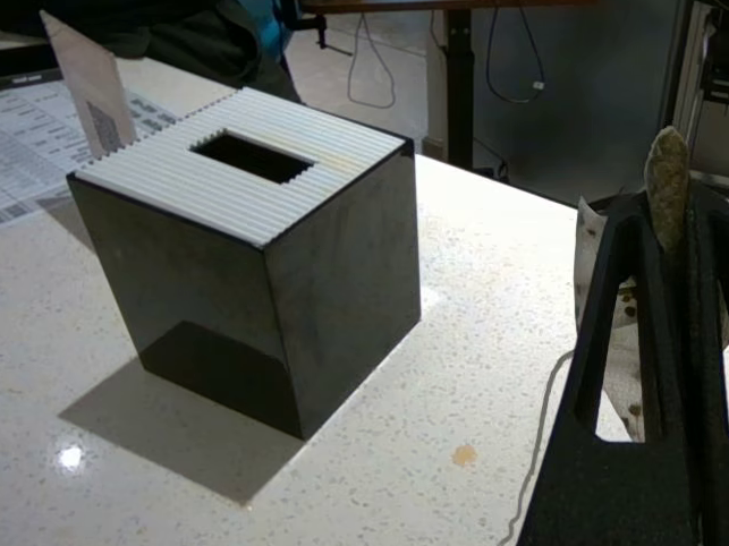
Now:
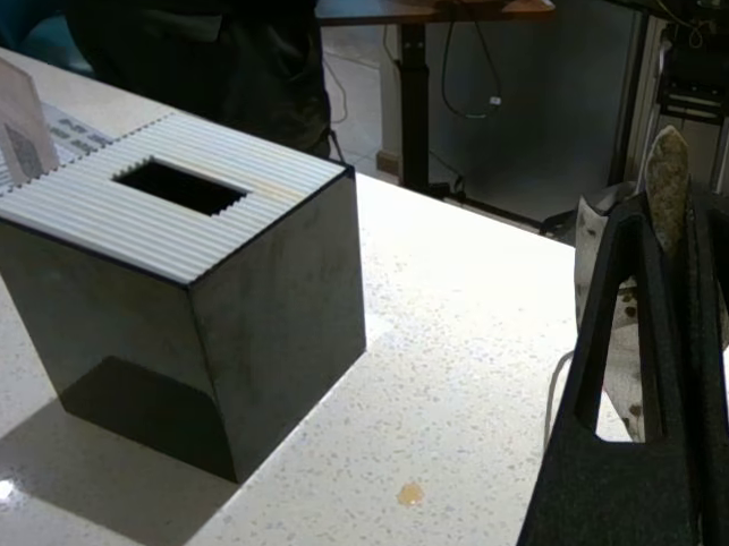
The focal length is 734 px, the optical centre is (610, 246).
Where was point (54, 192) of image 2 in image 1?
[138, 160]
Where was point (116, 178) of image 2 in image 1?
[193, 148]
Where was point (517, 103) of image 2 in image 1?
[560, 88]
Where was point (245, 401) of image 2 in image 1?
[311, 362]
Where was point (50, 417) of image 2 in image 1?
[131, 374]
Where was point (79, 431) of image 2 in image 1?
[158, 387]
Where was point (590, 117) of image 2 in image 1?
[633, 103]
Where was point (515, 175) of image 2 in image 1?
[558, 160]
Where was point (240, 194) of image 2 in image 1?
[308, 164]
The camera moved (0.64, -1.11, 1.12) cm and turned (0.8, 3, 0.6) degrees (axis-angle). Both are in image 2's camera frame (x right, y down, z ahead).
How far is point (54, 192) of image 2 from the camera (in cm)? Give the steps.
Match in image 1: (138, 160)
Lens distortion: small
With the camera's turn undone = (138, 160) rotated by (-0.8, -3, -0.6) degrees = (82, 173)
Parallax in x = 82 - 54 = 28 px
Pixels from centre = 82 - 610 = -528 px
Depth = (focal length * move right - pixels from centre * move ahead) / parallax = (734 * 0.64 - (-528) * 1.12) / 28 = (469.76 - (-591.36)) / 28 = 1061.12 / 28 = 37.9 cm
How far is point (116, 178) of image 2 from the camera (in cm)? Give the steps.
Match in image 1: (193, 148)
Lens distortion: small
With the camera's turn undone = (193, 148) rotated by (-0.8, -3, -0.6) degrees = (140, 160)
Parallax in x = 140 - 116 = 24 px
Pixels from centre = 140 - 610 = -470 px
Depth = (focal length * move right - pixels from centre * move ahead) / parallax = (734 * 0.64 - (-470) * 1.12) / 24 = (469.76 - (-526.4)) / 24 = 996.16 / 24 = 41.5 cm
